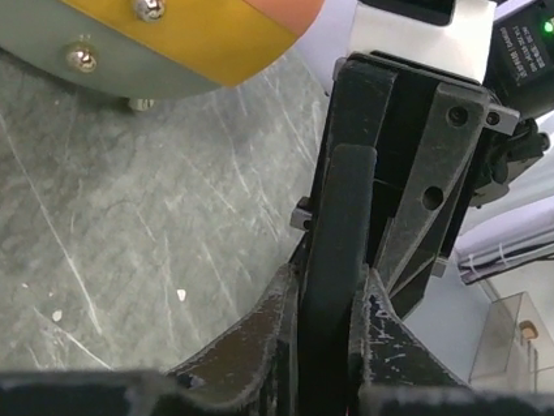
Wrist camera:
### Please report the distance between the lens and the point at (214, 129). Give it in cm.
59.9 centimeters

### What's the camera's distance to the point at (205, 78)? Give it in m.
0.468 meters

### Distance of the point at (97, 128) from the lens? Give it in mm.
491 millimeters

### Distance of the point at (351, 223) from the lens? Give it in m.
0.120 meters

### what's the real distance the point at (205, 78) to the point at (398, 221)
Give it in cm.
29.6 centimeters

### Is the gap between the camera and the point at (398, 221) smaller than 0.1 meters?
No

